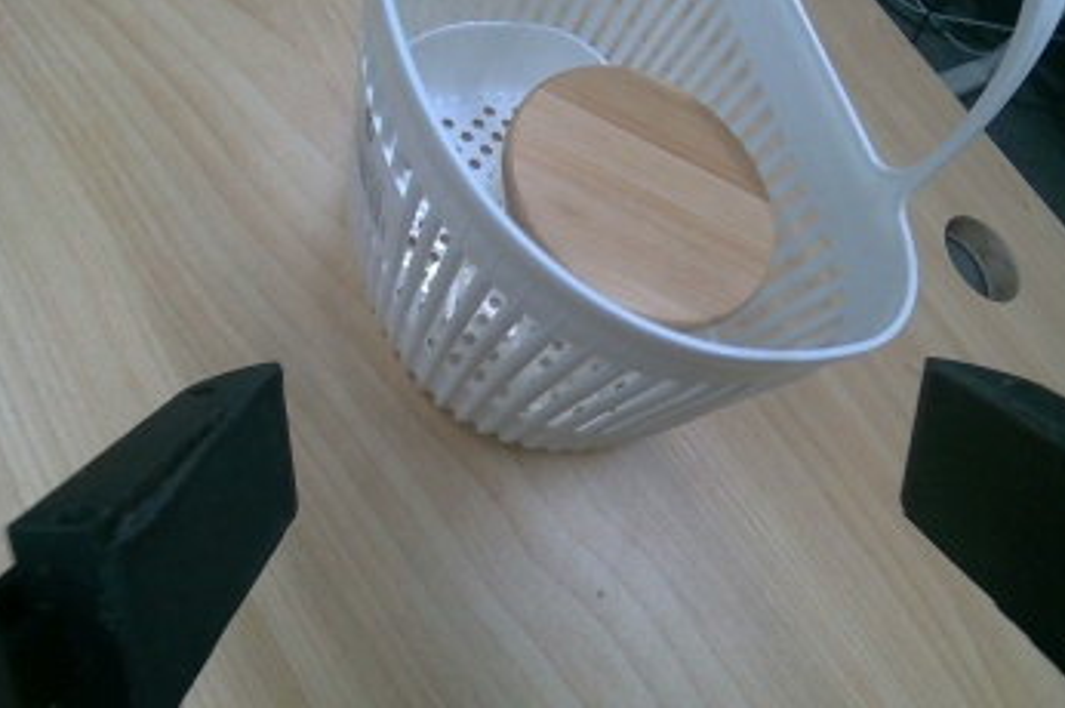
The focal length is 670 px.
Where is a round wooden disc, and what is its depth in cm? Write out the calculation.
Location: (632, 180)
Edges: (528, 103), (758, 282)
Span in pixels = √((758 - 528)² + (282 - 103)²) = 291 px
True span ≈ 6.5 cm
Distance = focal length · true span / span in pixels = 670 · 6.5 / 291 = 15.0 cm
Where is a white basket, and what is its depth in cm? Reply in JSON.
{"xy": [546, 364], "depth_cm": 14.8}
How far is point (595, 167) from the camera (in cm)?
14.6
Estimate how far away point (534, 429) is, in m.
0.185
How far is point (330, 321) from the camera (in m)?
0.204
